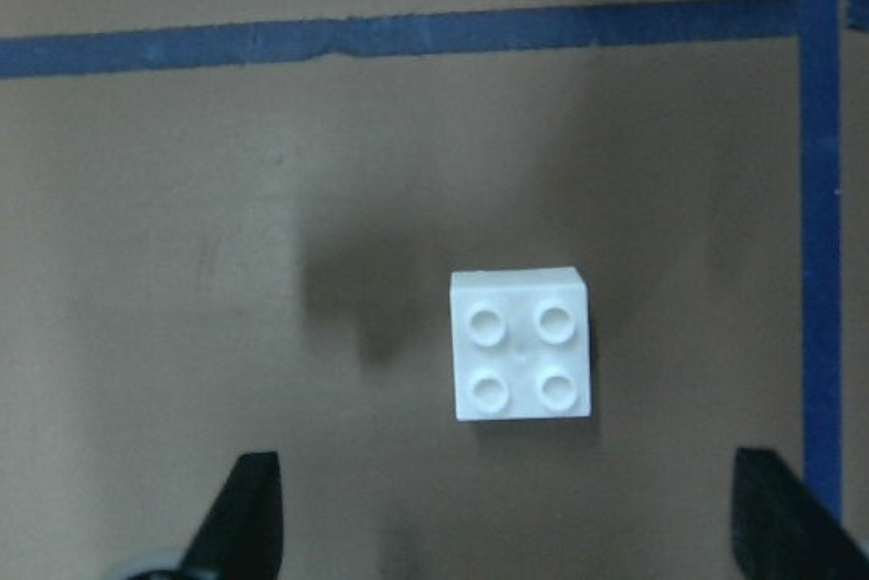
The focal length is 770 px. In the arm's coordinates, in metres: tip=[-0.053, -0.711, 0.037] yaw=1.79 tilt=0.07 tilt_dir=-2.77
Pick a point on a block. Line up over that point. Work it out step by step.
Block: pixel (519, 323)
Where the gripper would land: (506, 426)
Gap right in the image ≈ 0.003 m
Gap up in the image ≈ 0.025 m
Image right, in the arm's axes = (cos(yaw), sin(yaw)) = (cos(1.79), sin(1.79)) = (-0.217, 0.976)
Image up, in the arm's axes = (-sin(yaw), cos(yaw)) = (-0.976, -0.217)
Move = gap right × image right + gap up × image up = 0.003 × (-0.217, 0.976) + 0.025 × (-0.976, -0.217) = (-0.025, -0.002) m
Goal = tip + move = (-0.053, -0.711) + (-0.025, -0.002) = (-0.078, -0.713) m
Length of the move = √((-0.025)² + (-0.002)²) = 0.025 m
Lined up before moving (within 0.02 m)? 0.025 ≥ 0.02, so no
